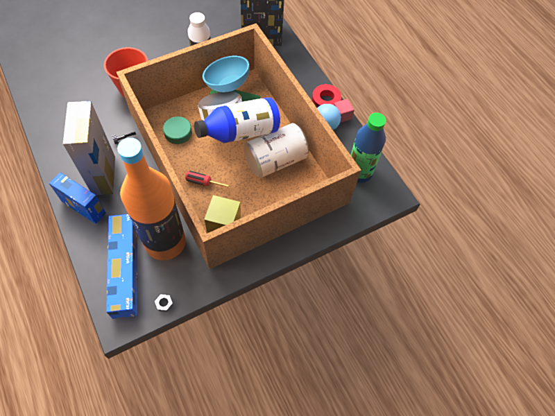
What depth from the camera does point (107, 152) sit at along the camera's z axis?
956mm

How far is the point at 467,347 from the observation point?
1561 millimetres

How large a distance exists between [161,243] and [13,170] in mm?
1211

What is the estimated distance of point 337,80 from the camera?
205.0 cm

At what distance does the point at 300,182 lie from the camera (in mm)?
1006

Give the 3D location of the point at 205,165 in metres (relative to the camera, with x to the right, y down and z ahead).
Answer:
(-0.144, -0.085, 1.016)

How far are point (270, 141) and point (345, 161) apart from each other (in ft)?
0.497

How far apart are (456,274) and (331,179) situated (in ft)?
3.210

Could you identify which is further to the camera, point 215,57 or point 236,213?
point 215,57

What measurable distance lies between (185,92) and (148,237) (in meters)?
0.394

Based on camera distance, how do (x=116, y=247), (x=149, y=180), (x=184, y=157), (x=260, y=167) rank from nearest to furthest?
(x=149, y=180) < (x=116, y=247) < (x=260, y=167) < (x=184, y=157)

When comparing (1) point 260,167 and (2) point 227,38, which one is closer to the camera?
(1) point 260,167

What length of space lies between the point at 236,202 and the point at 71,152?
292mm

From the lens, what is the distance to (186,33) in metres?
1.189

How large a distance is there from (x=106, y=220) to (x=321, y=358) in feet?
2.787

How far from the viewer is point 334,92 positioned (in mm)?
1097

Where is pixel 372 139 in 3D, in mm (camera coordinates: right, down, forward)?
(169, -121, 899)

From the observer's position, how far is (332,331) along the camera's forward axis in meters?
1.567

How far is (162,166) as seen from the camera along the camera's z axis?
2.987 feet

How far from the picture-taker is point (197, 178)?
977 millimetres

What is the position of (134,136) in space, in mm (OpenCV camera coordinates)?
(-294, -148, 1046)

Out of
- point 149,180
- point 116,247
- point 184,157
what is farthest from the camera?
point 184,157

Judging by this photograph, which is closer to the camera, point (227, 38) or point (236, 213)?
point (236, 213)
